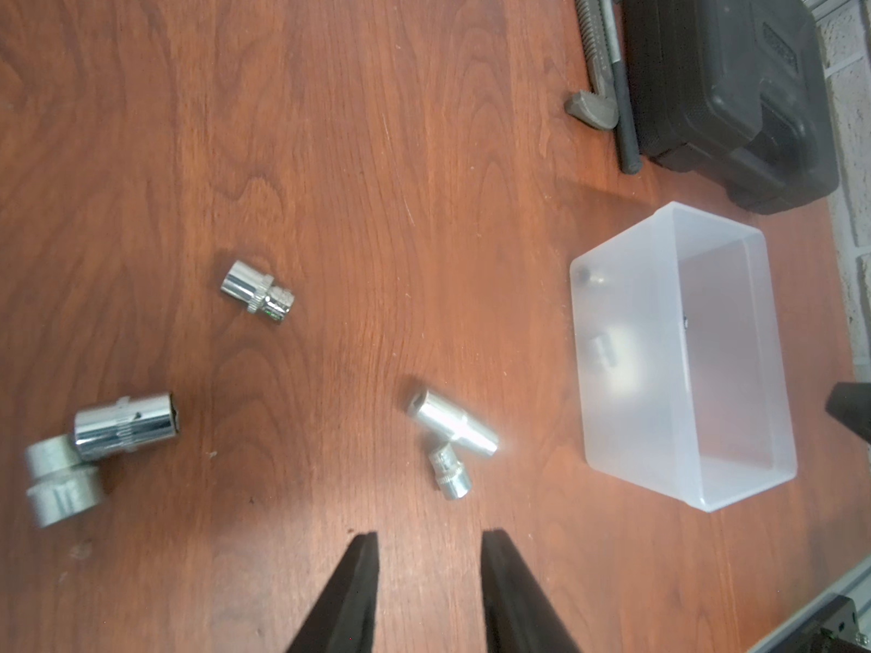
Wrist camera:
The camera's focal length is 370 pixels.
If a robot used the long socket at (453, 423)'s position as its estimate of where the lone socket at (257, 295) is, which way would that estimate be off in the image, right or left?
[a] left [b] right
b

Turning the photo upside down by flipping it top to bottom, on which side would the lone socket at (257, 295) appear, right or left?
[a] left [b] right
a

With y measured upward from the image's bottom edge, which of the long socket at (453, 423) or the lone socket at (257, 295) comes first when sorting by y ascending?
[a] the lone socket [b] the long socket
b

